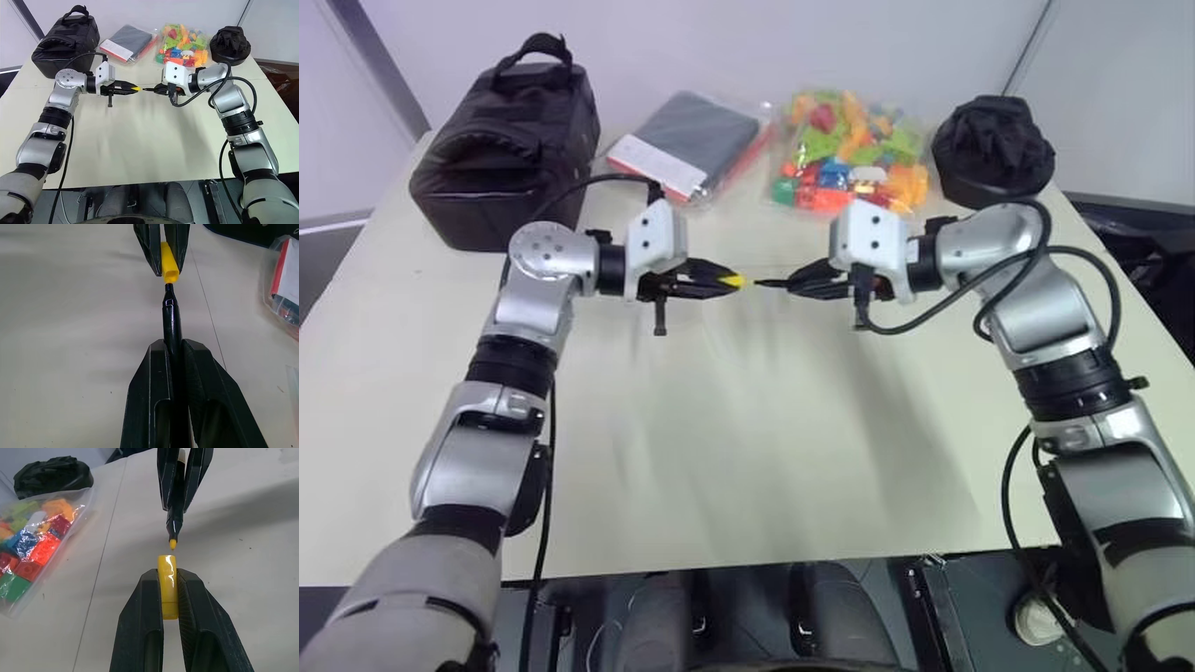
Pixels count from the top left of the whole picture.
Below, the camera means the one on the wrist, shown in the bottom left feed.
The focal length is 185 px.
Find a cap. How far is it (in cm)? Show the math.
Position in the image: (167, 583)
Edge pixels: (166, 554), (169, 619)
Apparent size = sqrt((169 - 166)^2 + (619 - 554)^2) = 65 px
Real size: about 3.3 cm
Depth = focal length * real size / apparent size = 185 * 3.3 / 65 = 9.4 cm
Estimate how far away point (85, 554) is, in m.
0.326
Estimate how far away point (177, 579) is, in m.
0.092
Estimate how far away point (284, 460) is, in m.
0.306
